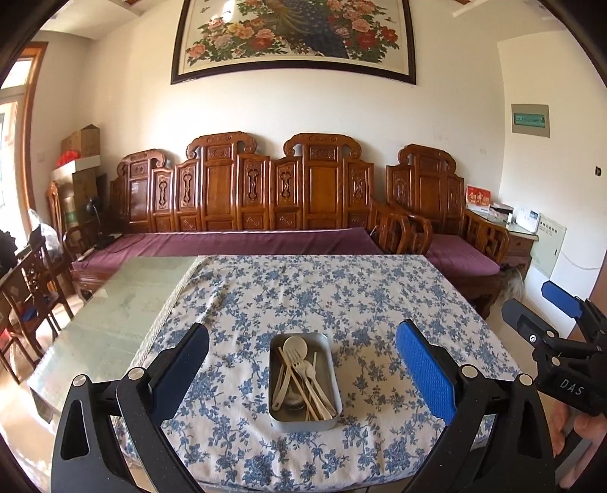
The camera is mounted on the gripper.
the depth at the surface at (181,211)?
Roughly 1.51 metres from the viewpoint.
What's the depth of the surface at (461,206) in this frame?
I'd say 1.53 metres.
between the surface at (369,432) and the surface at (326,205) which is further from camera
the surface at (326,205)
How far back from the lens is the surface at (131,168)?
Roughly 1.40 metres.
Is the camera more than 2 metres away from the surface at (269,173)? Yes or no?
no
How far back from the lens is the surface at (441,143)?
1.43 metres.
